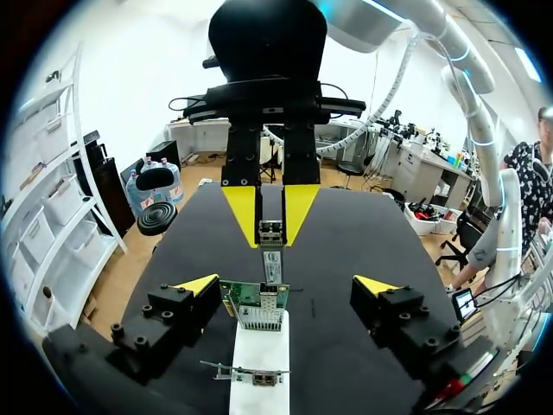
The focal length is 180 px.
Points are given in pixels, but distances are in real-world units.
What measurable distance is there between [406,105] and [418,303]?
3.247m

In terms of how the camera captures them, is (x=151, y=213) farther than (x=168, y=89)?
No

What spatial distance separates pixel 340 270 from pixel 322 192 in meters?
0.298

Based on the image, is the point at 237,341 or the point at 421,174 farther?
the point at 421,174

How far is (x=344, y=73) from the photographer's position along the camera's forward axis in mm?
2032

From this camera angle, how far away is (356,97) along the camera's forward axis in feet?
7.356

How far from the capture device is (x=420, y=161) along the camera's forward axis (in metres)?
1.359

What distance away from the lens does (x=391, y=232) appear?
44.0 cm

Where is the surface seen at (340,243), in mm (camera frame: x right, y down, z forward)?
(129, 74, 401)

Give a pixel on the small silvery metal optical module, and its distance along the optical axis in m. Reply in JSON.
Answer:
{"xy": [272, 232], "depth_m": 0.110}

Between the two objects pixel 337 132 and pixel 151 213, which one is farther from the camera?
pixel 337 132

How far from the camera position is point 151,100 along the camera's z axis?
1578 millimetres

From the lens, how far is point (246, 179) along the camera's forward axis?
110 millimetres

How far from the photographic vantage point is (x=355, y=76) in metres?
2.040

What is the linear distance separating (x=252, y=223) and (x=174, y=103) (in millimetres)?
3121

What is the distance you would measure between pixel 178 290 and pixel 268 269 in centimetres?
6.7

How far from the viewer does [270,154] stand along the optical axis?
169.6cm

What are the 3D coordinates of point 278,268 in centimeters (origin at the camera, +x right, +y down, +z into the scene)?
(-0.4, 4.0, 12.4)
